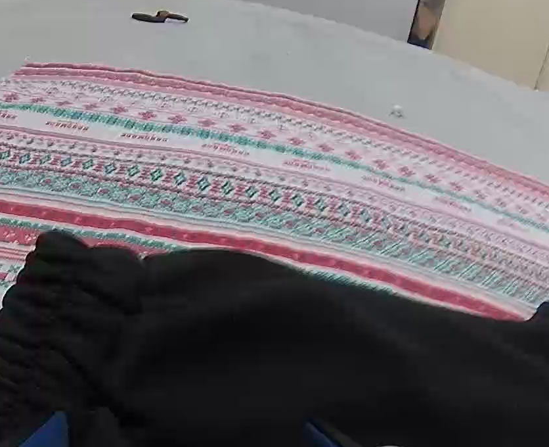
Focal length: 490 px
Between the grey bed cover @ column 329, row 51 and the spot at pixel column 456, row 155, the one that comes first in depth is the spot at pixel column 456, row 155.
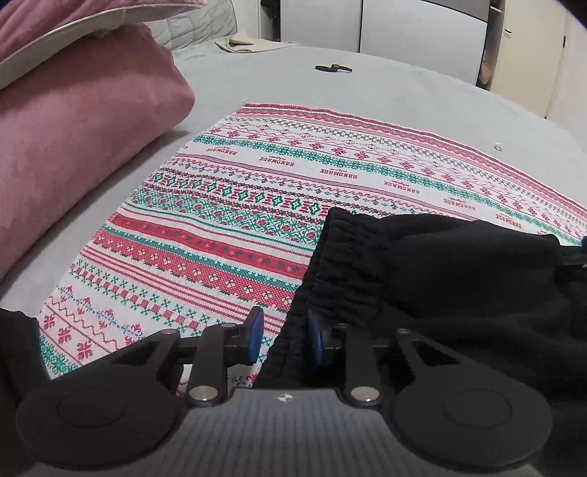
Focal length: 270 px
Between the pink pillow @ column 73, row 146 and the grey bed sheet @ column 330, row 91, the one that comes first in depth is the pink pillow.
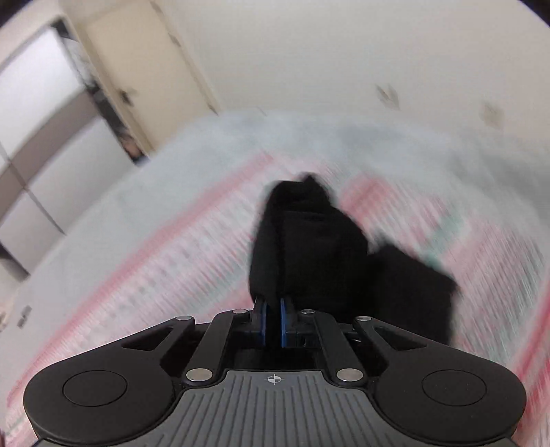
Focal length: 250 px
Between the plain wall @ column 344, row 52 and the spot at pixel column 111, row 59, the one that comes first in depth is the plain wall @ column 344, row 52.
